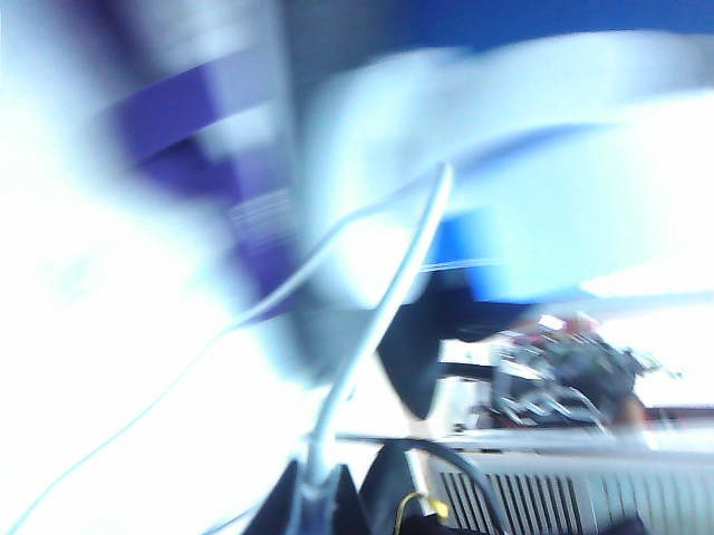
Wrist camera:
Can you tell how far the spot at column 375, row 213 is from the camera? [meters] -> It's about 0.386 m away.
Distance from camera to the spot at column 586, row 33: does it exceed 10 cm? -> yep
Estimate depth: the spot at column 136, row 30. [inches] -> Roughly 11.2 in from the viewpoint.
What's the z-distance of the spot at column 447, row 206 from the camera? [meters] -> Its depth is about 0.387 m.
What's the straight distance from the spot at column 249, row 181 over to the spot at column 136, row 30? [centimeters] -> roughly 10.7 cm
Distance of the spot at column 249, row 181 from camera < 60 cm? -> yep
